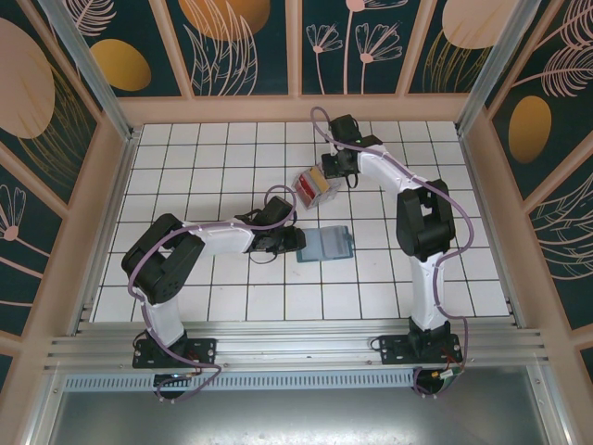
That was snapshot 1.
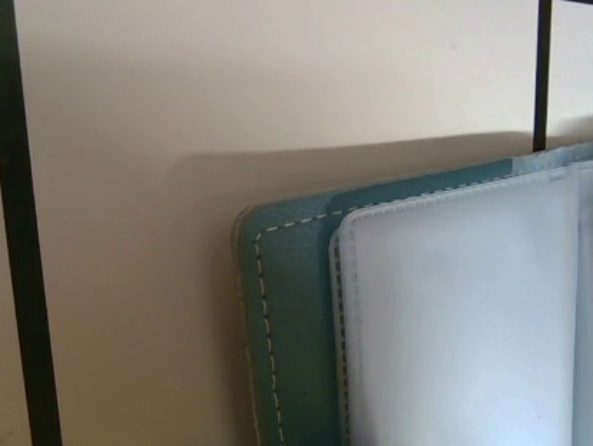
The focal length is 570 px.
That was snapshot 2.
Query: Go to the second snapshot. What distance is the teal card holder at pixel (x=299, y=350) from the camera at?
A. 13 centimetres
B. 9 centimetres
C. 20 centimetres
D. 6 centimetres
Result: B
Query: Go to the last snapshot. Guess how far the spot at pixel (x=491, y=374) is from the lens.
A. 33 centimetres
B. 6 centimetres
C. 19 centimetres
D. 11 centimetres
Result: D
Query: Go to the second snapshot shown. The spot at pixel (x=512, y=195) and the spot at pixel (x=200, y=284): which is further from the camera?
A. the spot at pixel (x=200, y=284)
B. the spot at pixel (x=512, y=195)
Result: B
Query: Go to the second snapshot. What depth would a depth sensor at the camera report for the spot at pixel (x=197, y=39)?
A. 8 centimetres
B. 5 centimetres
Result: A
